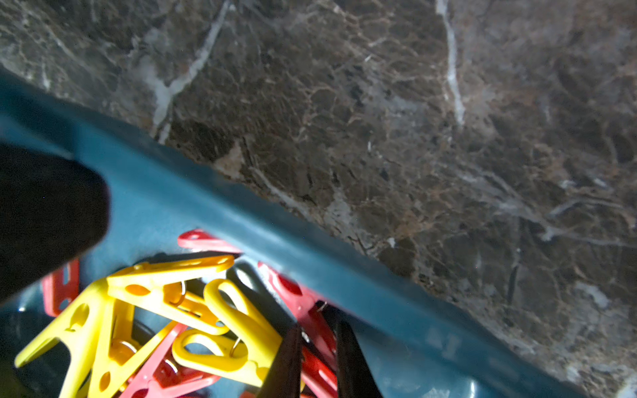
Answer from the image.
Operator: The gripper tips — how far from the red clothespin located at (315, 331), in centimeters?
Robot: 0.1 cm
